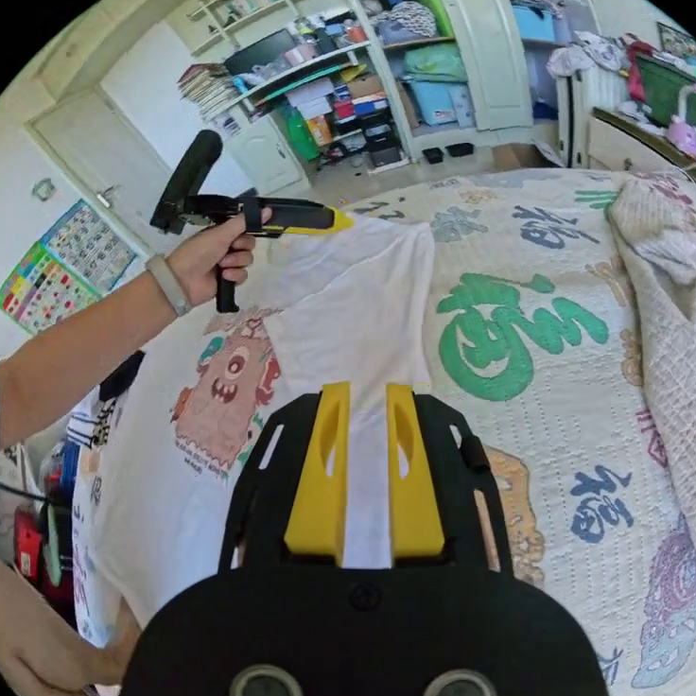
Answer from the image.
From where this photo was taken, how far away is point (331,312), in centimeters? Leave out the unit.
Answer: 31.4
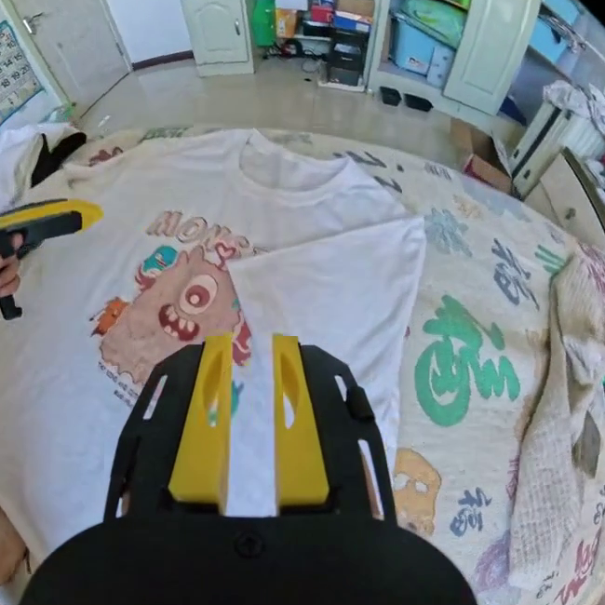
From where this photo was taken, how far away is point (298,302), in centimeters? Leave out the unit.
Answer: 28.1
